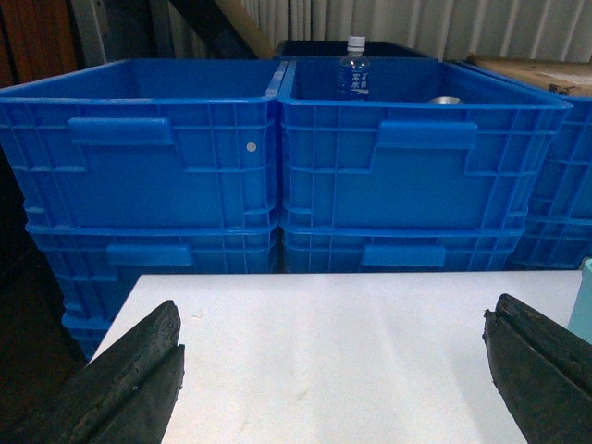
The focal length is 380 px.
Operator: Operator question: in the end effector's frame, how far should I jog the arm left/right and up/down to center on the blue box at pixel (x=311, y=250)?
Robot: 0.2 cm right, then 19.6 cm down
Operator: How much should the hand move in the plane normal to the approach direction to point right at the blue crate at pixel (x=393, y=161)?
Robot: 9.4 cm right, then 7.6 cm down
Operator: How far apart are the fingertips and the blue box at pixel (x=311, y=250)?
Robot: Approximately 38.1 cm
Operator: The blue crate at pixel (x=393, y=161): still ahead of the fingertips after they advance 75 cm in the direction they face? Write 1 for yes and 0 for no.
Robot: 0
